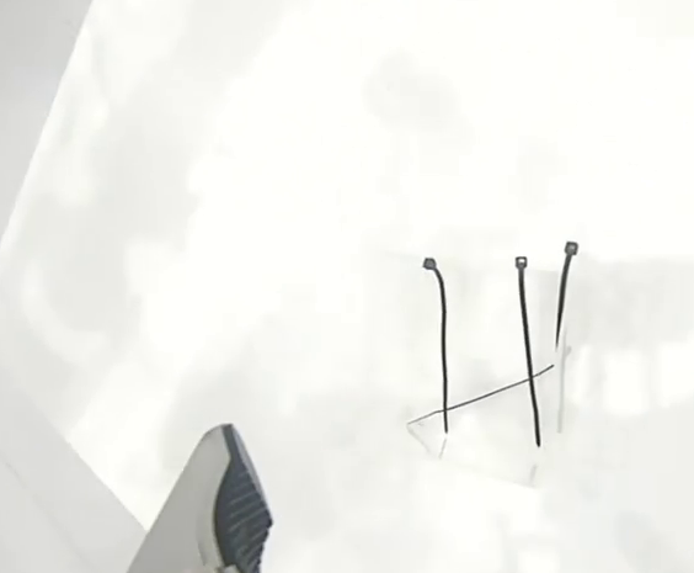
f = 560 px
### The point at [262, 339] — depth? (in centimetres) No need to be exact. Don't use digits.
thirty-five centimetres

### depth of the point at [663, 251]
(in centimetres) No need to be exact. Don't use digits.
twenty-two centimetres

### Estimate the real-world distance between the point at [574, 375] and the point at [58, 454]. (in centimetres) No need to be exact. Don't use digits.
one hundred seventy centimetres

